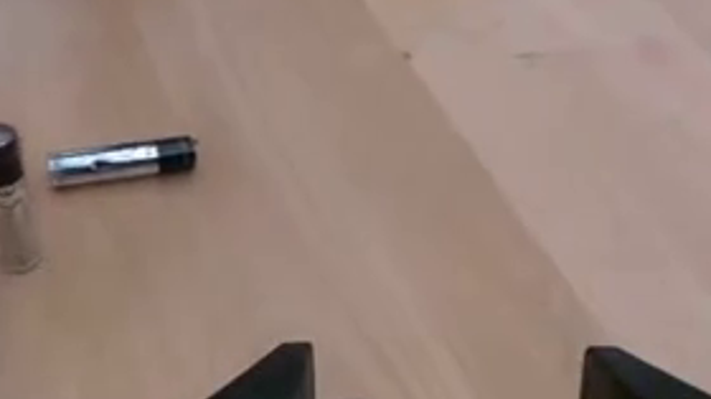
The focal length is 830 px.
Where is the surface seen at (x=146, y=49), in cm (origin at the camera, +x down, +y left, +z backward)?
(-5.4, 7.5, -30.0)

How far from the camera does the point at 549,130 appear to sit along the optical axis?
0.301m

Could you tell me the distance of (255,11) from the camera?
329 mm

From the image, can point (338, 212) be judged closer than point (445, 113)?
Yes

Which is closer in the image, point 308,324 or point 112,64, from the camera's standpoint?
point 308,324

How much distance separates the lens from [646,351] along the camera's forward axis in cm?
23.2

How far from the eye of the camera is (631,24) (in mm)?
368

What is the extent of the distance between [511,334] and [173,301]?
9.3 centimetres

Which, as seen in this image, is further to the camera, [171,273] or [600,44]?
[600,44]

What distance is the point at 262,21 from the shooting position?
0.325 metres

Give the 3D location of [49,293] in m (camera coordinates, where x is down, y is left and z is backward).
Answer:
(0.025, 0.080, -0.217)

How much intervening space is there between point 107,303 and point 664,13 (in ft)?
0.939

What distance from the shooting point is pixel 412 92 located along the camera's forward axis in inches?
12.00

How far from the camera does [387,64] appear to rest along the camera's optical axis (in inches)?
12.45

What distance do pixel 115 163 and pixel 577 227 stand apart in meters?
0.145

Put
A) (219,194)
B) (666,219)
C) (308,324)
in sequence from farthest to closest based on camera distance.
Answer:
(666,219), (219,194), (308,324)

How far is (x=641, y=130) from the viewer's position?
30.9 centimetres

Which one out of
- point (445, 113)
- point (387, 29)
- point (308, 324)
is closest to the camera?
point (308, 324)

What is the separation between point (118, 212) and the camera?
0.242 m

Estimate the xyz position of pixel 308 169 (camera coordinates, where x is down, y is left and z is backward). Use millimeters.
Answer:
(-10, 15, -267)

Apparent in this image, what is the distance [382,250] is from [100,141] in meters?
0.096

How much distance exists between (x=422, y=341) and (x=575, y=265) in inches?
2.40

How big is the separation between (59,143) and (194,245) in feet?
0.195
